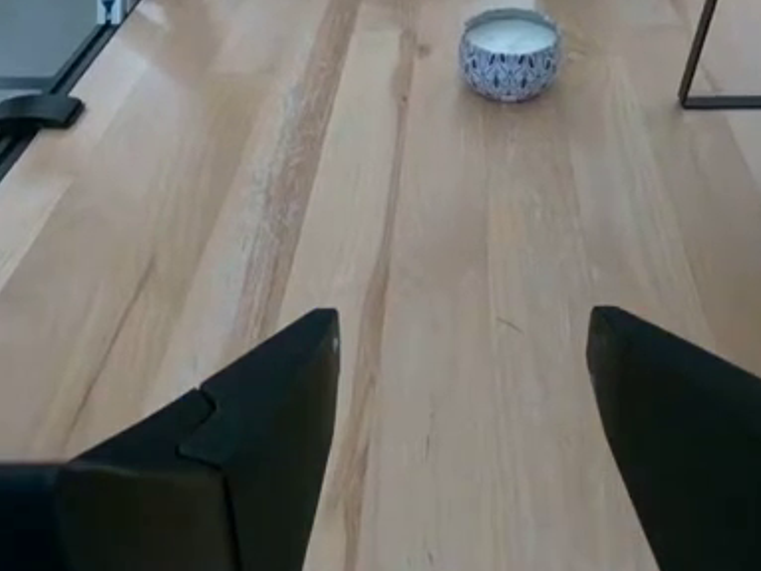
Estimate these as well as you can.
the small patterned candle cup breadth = 5.9 cm
